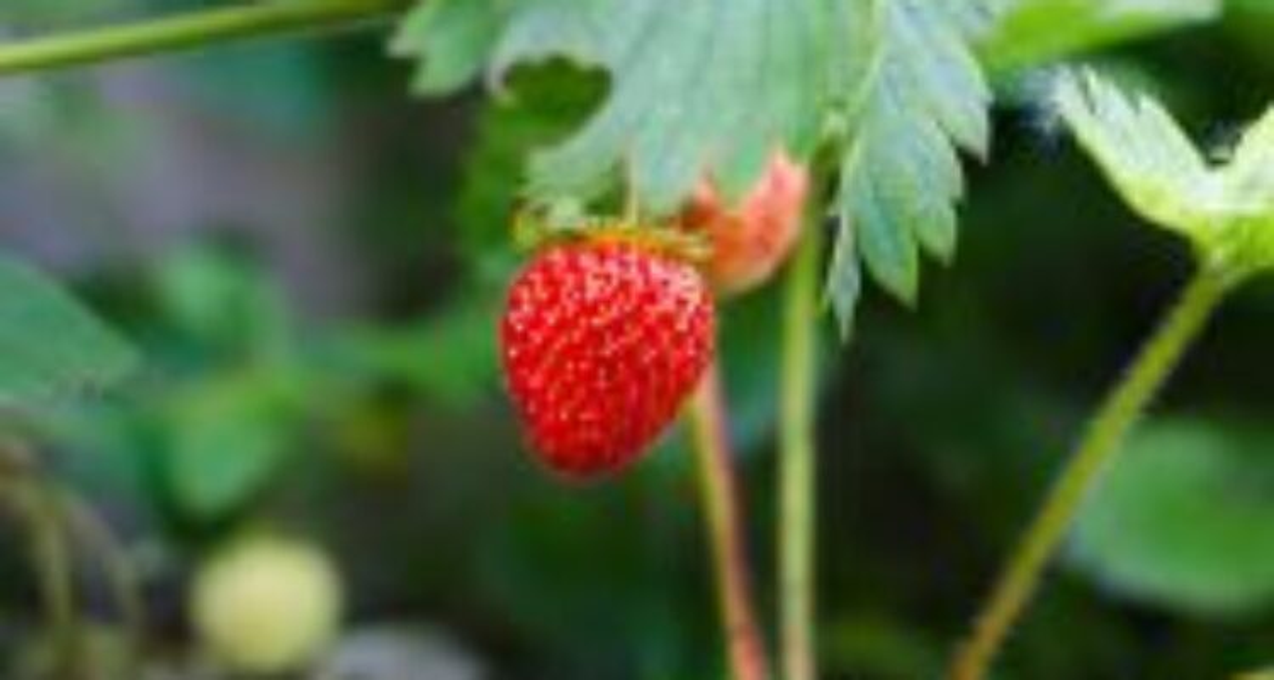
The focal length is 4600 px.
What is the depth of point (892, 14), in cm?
40.5
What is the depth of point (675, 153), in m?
0.407
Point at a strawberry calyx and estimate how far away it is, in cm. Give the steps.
Location: (608, 232)
Edges: (513, 221), (710, 245)
Span in pixels = √((710 - 513)² + (245 - 221)²) = 198 px
Physical span ≈ 1.8 cm
Distance from the camera = focal length · physical span / span in pixels = 4600 · 1.8 / 198 = 41.8 cm
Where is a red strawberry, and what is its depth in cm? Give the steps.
Location: (603, 349)
Edges: (556, 470), (644, 245)
Span in pixels = √((644 - 556)² + (470 - 245)²) = 242 px
Physical span ≈ 2.1 cm
Distance from the camera = focal length · physical span / span in pixels = 4600 · 2.1 / 242 = 39.9 cm
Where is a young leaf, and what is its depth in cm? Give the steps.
Location: (1140, 152)
Edges: (1064, 75), (1210, 223)
Span in pixels = √((1210 - 1064)² + (223 - 75)²) = 208 px
Physical span ≈ 1.9 cm
Distance from the camera = focal length · physical span / span in pixels = 4600 · 1.9 / 208 = 42.0 cm
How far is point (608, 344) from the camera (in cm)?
41.1
